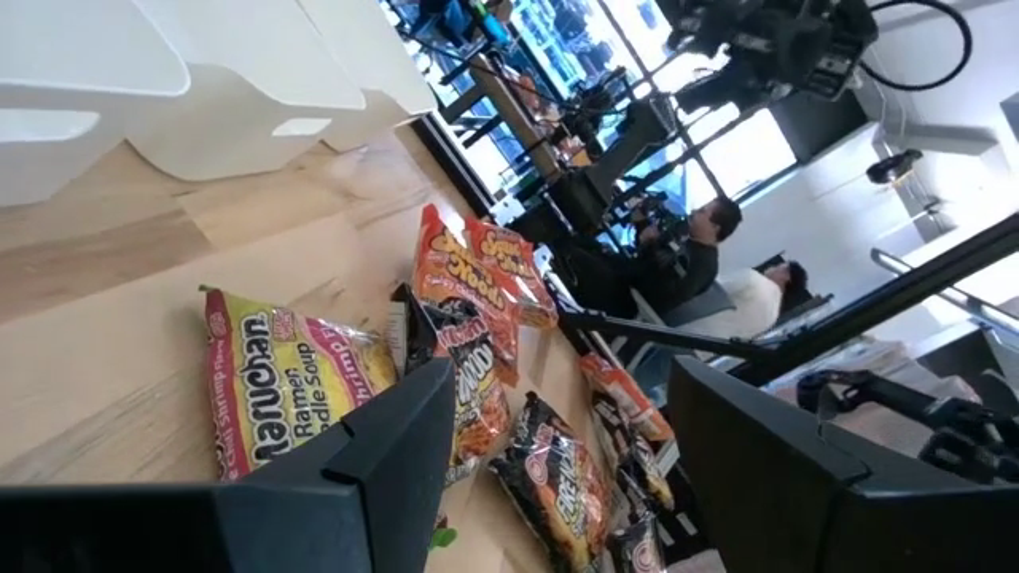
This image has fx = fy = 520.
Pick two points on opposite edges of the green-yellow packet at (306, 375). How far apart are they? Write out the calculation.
True span ≈ 9.5 cm
Edges: (209, 384), (393, 368)
Apparent span = √((393 - 209)² + (384 - 368)²) = 185 px
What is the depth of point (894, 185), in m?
2.883
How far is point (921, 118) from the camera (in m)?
2.636
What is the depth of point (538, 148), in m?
1.832
